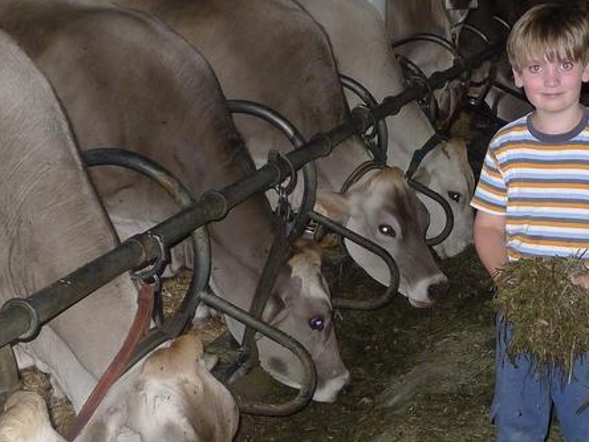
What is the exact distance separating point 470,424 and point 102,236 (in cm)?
153

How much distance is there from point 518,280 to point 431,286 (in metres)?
2.63

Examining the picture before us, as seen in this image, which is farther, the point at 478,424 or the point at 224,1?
the point at 224,1

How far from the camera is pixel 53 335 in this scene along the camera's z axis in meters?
3.54

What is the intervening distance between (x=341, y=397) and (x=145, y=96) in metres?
1.54

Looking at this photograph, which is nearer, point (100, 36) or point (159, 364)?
point (159, 364)

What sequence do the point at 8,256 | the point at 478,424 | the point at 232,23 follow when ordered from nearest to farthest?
the point at 8,256 < the point at 478,424 < the point at 232,23

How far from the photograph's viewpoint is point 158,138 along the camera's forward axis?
4.75m

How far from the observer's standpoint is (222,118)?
4.78 m

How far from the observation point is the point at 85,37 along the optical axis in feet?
15.8

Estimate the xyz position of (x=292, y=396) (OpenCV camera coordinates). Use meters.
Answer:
(-0.01, 0.74, 5.21)

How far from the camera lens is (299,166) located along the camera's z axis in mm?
4155

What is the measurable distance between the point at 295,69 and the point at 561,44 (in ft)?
9.90

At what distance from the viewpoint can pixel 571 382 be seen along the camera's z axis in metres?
3.01

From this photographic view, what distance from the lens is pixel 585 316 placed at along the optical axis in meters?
2.88

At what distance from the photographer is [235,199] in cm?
356

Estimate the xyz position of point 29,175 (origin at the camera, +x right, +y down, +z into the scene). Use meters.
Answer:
(-0.75, -0.13, 3.56)

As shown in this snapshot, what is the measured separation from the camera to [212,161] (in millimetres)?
4736

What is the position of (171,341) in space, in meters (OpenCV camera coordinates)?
(-0.30, 0.30, 3.06)

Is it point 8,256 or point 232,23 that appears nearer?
point 8,256

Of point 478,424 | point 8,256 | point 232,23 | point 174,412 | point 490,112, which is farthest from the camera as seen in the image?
point 490,112

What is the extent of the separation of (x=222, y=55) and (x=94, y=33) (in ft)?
3.87

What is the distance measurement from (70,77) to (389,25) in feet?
20.5
